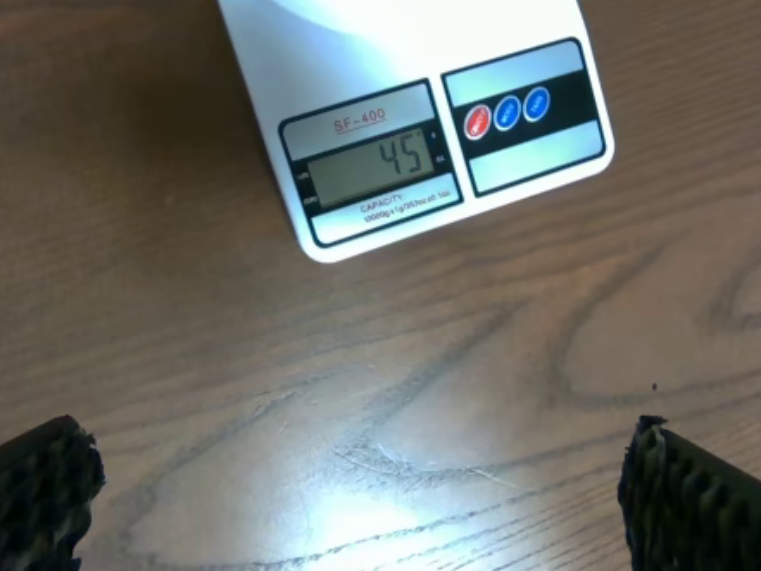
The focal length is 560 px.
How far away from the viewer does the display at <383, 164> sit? around 23.8 cm
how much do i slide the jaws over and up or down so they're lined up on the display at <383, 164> 0.8 cm to the right / 0.4 cm up
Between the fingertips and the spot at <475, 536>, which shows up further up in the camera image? the fingertips
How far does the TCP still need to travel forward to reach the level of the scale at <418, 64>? around 17.9 cm
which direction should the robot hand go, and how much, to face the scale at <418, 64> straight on 2.3 cm to the right / 4.2 cm up
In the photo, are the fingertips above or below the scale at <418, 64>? below
